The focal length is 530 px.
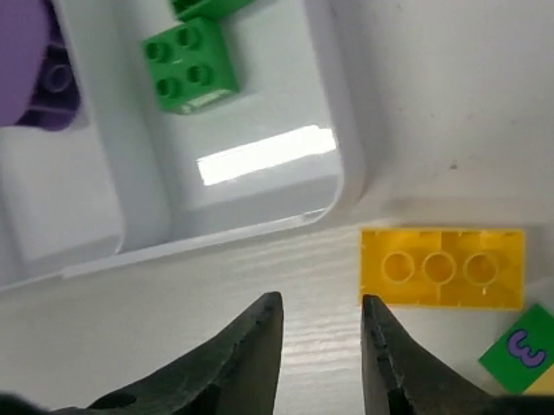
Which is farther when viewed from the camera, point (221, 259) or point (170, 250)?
point (221, 259)

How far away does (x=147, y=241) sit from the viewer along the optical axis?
24.5 centimetres

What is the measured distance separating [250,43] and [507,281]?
152 mm

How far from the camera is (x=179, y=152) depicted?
263mm

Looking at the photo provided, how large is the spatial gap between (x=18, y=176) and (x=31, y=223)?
0.026m

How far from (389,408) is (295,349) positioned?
186 mm

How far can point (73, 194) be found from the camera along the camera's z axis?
0.287 meters

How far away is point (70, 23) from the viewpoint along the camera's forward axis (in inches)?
9.38

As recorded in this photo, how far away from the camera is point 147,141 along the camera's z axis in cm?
26.5

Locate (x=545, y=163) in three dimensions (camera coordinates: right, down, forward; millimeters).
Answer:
(109, -18, 205)

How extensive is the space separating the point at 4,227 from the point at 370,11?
222 millimetres

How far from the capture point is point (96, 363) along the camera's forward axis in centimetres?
29.6

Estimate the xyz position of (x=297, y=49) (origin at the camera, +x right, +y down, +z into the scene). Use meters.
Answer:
(0.010, -0.070, 0.238)

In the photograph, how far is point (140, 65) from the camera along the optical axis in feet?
0.872

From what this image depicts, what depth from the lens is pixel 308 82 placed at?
0.237m

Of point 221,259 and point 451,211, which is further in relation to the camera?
point 221,259

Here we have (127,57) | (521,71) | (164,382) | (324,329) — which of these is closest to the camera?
(164,382)

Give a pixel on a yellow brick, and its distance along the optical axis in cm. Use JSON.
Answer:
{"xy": [443, 269], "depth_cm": 20.3}
